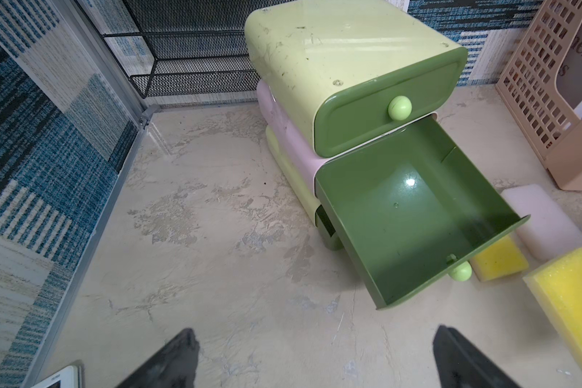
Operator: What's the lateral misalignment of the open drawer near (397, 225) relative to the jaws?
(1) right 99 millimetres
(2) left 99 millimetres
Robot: (1) right 99 millimetres
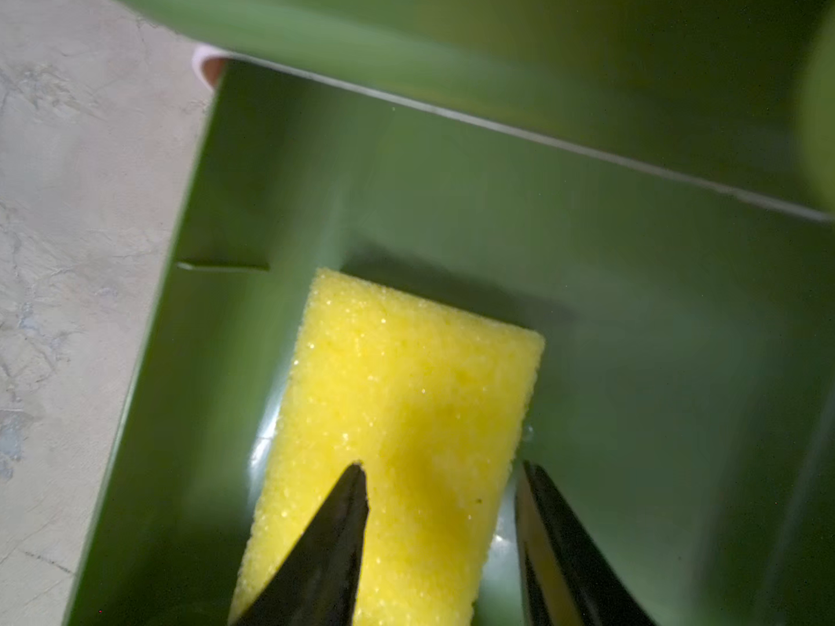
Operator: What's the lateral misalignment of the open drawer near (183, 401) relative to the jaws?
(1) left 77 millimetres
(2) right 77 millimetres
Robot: (1) left 77 millimetres
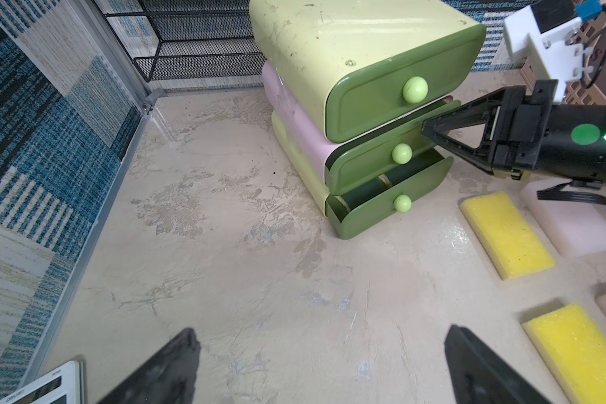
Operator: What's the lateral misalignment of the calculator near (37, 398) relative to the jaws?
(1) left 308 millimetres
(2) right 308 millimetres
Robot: (1) left 308 millimetres
